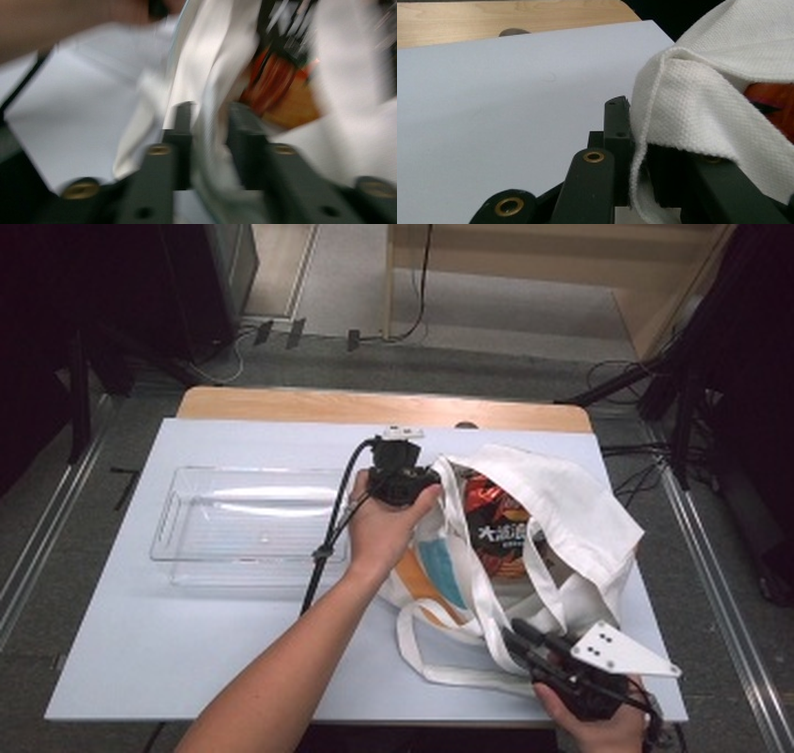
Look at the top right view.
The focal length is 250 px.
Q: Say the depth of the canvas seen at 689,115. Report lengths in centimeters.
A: Close to 7.5cm.
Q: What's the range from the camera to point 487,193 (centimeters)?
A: Estimated at 18.8cm.
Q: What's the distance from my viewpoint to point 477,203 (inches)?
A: Somewhere near 7.2in.
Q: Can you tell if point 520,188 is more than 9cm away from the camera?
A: yes
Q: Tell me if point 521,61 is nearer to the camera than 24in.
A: yes
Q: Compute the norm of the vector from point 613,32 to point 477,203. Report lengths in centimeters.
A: Around 29.0cm.
